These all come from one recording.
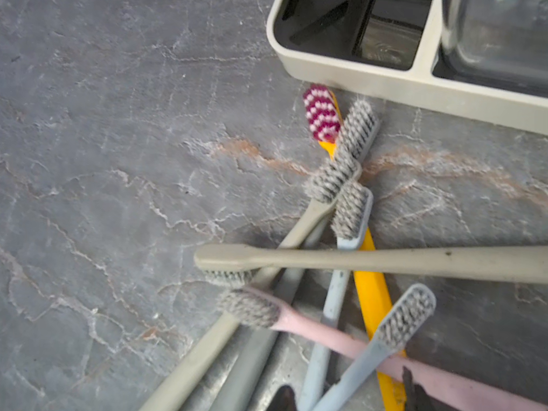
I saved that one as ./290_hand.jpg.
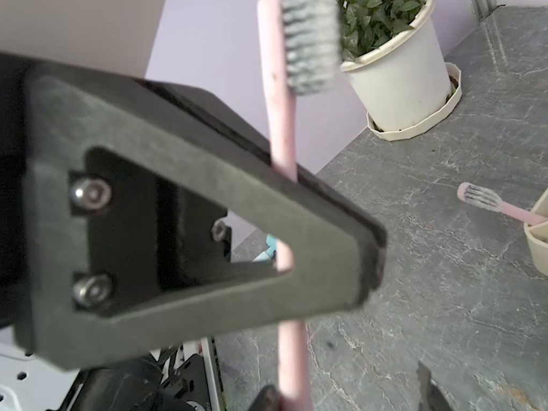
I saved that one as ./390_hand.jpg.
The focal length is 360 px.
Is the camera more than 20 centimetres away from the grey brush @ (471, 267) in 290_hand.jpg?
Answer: nope
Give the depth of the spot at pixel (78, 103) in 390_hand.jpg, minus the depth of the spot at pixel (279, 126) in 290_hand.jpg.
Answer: -9.3 centimetres
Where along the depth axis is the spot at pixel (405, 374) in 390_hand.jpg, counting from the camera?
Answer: ~31.4 centimetres
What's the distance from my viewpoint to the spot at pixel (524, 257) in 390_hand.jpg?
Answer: ~30.1 centimetres
